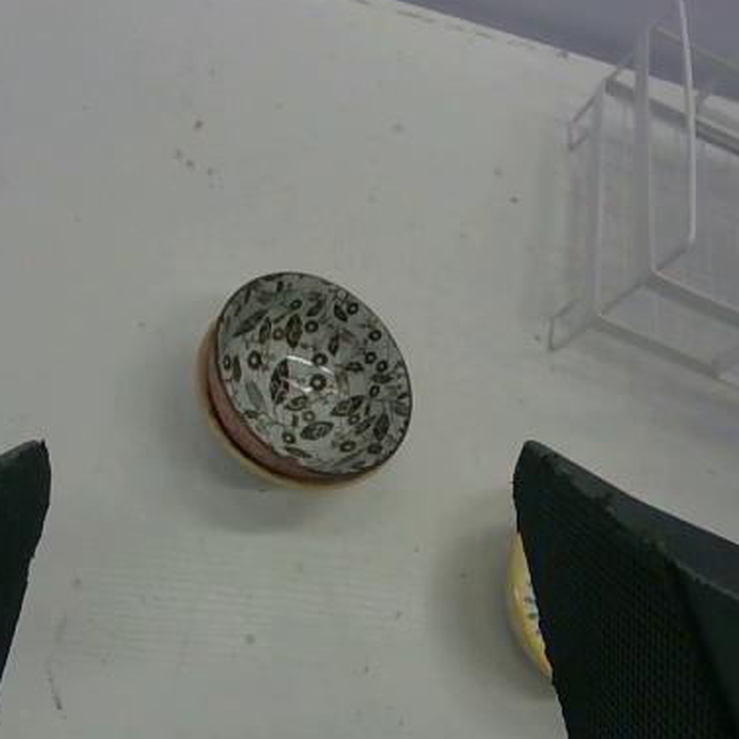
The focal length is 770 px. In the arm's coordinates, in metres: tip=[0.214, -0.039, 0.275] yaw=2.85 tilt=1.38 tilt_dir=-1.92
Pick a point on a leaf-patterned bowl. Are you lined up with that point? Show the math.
Leaf-patterned bowl: at (309, 376)
Spot straight below the gripper: (120, 689)
Error right in the image ≈ 0.085 m
Error up in the image ≈ 0.172 m
Image right, in the arm's axes = (cos(yaw), sin(yaw)) = (cos(2.85), sin(2.85)) = (-0.958, 0.287)
Image up, in the arm's axes = (-sin(yaw), cos(yaw)) = (-0.287, -0.958)
Move = error right × image right + error up × image up = 0.085 × (-0.958, 0.287) + 0.172 × (-0.287, -0.958) = (-0.131, -0.140) m
Target = tip + move = (0.214, -0.039) + (-0.131, -0.140) = (0.083, -0.179) m
Distance to move = √((-0.131)² + (-0.140)²) = 0.192 m
Lined up (within 0.02 m)? 0.192 ≥ 0.02, so no
